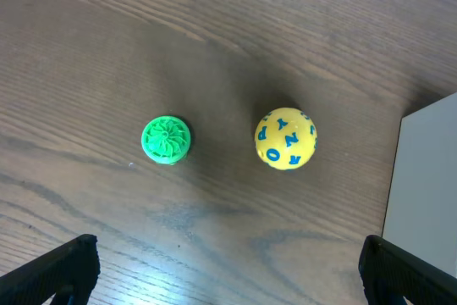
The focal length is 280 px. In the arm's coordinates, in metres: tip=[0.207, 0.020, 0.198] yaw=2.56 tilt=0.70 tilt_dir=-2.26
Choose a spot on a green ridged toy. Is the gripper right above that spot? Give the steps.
Green ridged toy: at (166, 140)
Going straight down, the gripper lands at: (205, 229)
Offset right in the image ≈ -0.044 m
Offset up in the image ≈ 0.091 m
Image right, in the arm's axes = (cos(yaw), sin(yaw)) = (cos(2.56), sin(2.56)) = (-0.836, 0.549)
Image up, in the arm's axes = (-sin(yaw), cos(yaw)) = (-0.549, -0.836)
Move = offset right × image right + offset up × image up = -0.044 × (-0.836, 0.549) + 0.091 × (-0.549, -0.836) = (-0.013, -0.100) m
New position = tip + move = (0.207, 0.020) + (-0.013, -0.100) = (0.194, -0.080) m
Length of the move = √((-0.013)² + (-0.100)²) = 0.101 m
Lined up (within 0.02 m)? 0.101 ≥ 0.02, so no
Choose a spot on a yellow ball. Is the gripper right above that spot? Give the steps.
Yellow ball: at (286, 131)
Going straight down, the gripper lands at: (205, 229)
Offset right in the image ≈ 0.073 m
Offset up in the image ≈ 0.093 m
Image right, in the arm's axes = (cos(yaw), sin(yaw)) = (cos(2.56), sin(2.56)) = (-0.836, 0.549)
Image up, in the arm's axes = (-sin(yaw), cos(yaw)) = (-0.549, -0.836)
Move = offset right × image right + offset up × image up = 0.073 × (-0.836, 0.549) + 0.093 × (-0.549, -0.836) = (-0.112, -0.038) m
New position = tip + move = (0.207, 0.020) + (-0.112, -0.038) = (0.095, -0.018) m
Length of the move = √((-0.112)² + (-0.038)²) = 0.118 m
Lined up (within 0.02 m)? 0.118 ≥ 0.02, so no
